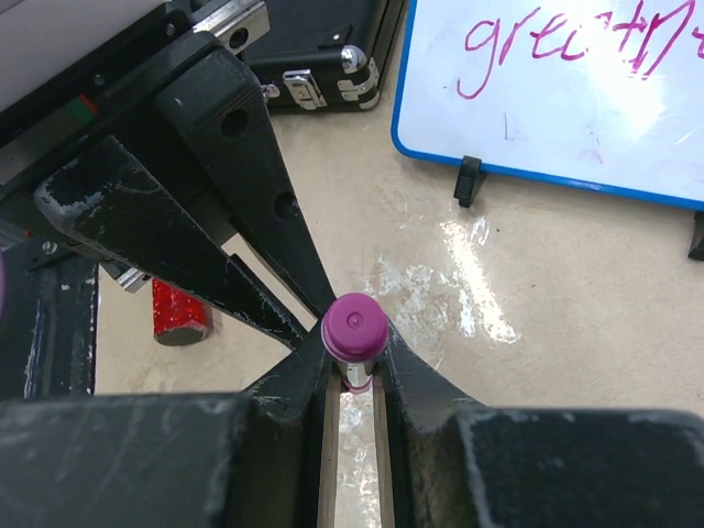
> the depth at the spot at (179, 405) in mm? Tell me briefly.
Roughly 34 millimeters from the viewpoint.
> Report the depth value at the spot at (135, 496). Report lengths in mm. Tell me briefly.
30 millimeters, roughly.
> How much more remote from the camera is the spot at (662, 172) than the spot at (128, 275) in mm? Tell me briefly.
94 millimeters behind.
> What's the distance from my viewpoint to the spot at (223, 376) in mm? Tell me briefly.
Maybe 332 millimeters.
> distance from camera to the spot at (492, 189) in mm? Tell me briefly.
328 millimeters, roughly.
> Please report the distance between the lens and the spot at (28, 39). Report lengths in mm. Tell me briefly.
It's roughly 80 millimeters from the lens.
> Roughly how far is the spot at (662, 172) from the spot at (223, 376) in the actual scene in mm? Tell me briefly.
329 millimeters
